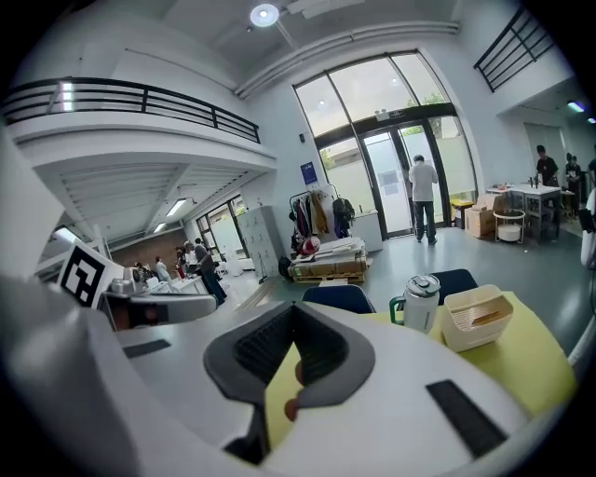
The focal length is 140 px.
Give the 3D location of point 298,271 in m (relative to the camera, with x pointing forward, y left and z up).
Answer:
(2.371, -0.042, -0.631)

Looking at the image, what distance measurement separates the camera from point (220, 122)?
2.132 meters

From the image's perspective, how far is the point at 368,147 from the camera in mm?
2648

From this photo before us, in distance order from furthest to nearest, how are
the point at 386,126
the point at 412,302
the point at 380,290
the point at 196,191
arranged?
the point at 196,191, the point at 386,126, the point at 380,290, the point at 412,302

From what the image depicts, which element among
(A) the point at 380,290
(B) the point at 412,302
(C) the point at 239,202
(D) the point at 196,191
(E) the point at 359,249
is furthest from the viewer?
(C) the point at 239,202

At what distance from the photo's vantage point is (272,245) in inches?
136.61

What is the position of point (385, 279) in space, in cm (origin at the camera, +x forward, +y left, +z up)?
(173.7, -125.0, -63.4)

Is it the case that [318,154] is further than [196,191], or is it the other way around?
[196,191]

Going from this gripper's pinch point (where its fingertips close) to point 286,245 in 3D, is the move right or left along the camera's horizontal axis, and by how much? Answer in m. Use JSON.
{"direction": "left", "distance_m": 0.257}

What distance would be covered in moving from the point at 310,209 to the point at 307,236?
0.555m

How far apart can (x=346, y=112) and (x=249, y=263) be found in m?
5.185

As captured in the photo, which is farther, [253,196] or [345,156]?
[253,196]

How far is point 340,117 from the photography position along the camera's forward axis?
2650 millimetres

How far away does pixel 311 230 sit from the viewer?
2856 mm

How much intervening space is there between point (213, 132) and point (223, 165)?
0.592 m

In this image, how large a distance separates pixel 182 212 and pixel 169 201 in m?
2.069

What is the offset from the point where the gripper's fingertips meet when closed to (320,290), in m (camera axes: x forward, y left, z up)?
(0.578, -0.133, -0.229)

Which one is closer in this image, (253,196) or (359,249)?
(359,249)

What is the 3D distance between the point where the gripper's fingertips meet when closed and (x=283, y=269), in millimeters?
2583

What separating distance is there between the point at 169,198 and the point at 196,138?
7.231ft

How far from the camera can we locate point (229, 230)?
16.182 feet

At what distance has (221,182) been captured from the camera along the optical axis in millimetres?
3513

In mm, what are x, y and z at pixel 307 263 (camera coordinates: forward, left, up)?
(2302, -195, -471)

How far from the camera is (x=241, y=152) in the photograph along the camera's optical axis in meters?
2.303

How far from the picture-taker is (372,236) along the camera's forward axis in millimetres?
2622

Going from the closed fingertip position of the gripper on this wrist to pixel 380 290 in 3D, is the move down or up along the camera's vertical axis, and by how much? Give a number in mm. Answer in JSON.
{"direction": "down", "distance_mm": 660}

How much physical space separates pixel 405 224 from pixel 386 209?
0.565 meters
